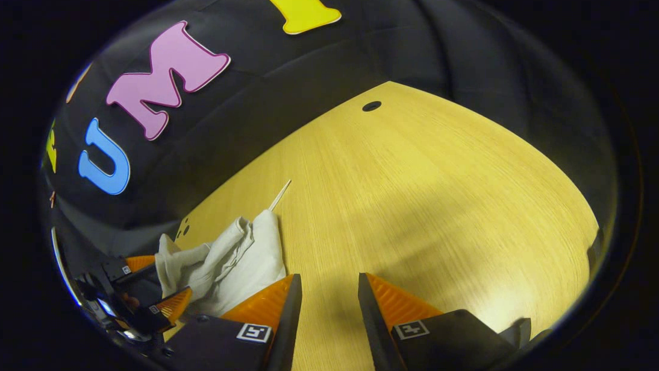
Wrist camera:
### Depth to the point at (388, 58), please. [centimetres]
49.8 centimetres.

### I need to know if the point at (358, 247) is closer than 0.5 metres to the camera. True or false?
True.

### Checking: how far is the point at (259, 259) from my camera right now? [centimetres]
27.3 centimetres.

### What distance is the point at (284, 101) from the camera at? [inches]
21.3 inches.

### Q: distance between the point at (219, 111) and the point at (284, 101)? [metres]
0.206 metres.

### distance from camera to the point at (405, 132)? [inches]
13.5 inches.

